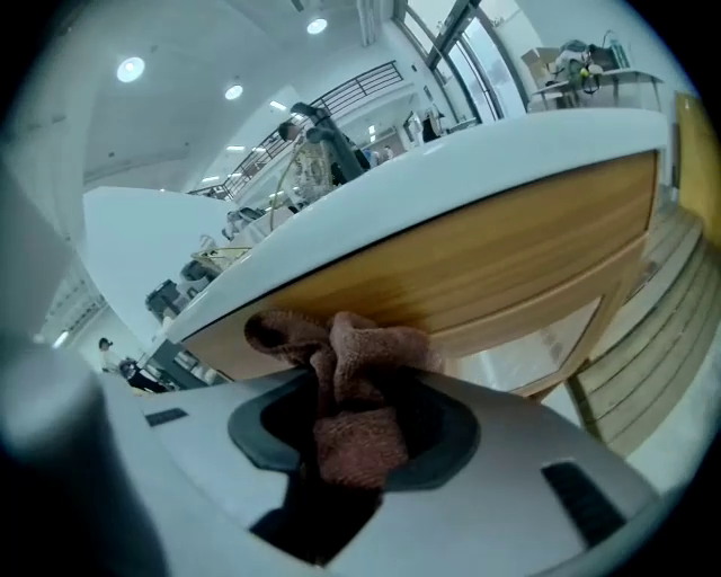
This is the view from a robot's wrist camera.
Looking at the surface at column 376, row 313 and the surface at column 506, row 253, the camera sits closer to the surface at column 506, row 253.
The camera sees the surface at column 362, row 380 at a depth of 3.1 inches.
Measured from the camera, the surface at column 402, row 345 is 3.3 inches away.
The estimated depth of the surface at column 500, row 245 from the camera is 2.6 inches.
From the lens, the surface at column 260, row 249 is about 3.2 inches away.
The camera sees the surface at column 326, row 262 at a depth of 3.1 inches.
